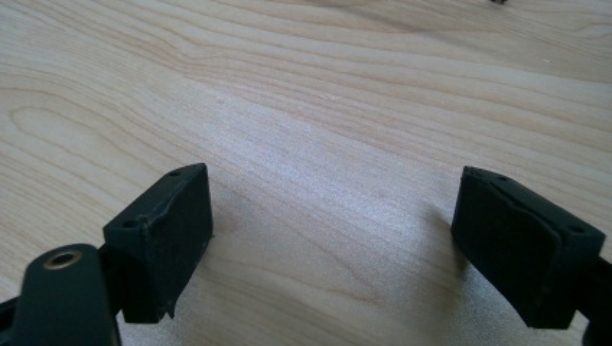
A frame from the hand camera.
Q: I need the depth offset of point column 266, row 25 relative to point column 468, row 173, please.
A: 6 cm
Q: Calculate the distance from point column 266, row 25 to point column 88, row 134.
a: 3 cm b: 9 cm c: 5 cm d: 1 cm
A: b
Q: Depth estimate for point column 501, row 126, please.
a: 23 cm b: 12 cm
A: b
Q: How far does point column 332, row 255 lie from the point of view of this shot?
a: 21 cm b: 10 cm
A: b
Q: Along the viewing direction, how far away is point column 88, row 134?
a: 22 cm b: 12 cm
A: b
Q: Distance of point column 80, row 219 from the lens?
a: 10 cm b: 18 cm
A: a
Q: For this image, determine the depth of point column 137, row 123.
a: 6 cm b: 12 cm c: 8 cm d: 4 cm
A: b
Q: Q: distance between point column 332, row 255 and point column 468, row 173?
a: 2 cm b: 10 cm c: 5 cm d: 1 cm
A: c
